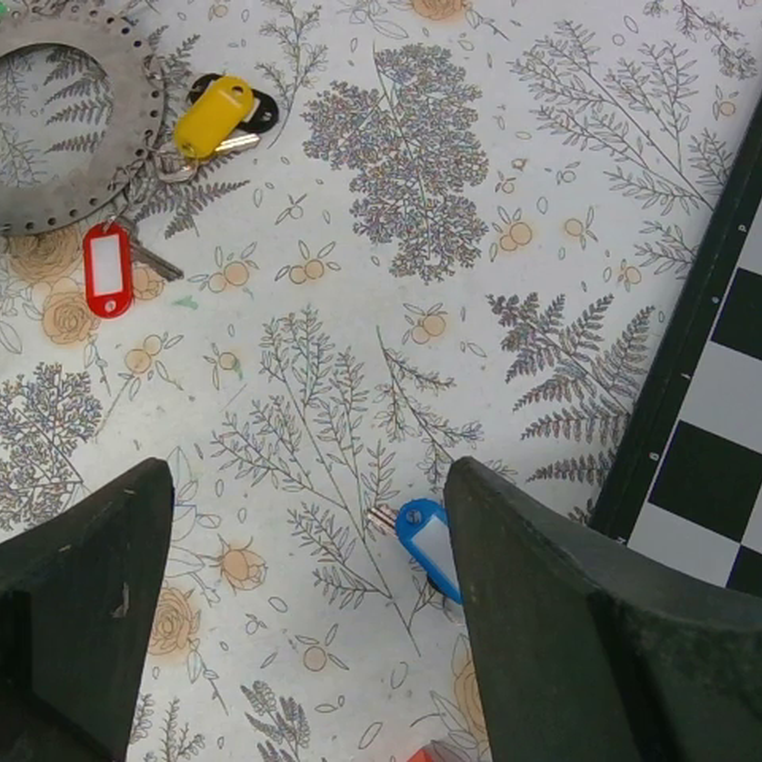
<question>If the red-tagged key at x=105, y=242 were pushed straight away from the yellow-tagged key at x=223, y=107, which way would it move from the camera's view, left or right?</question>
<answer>left</answer>
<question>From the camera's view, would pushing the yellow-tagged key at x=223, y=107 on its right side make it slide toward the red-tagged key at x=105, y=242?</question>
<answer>yes</answer>
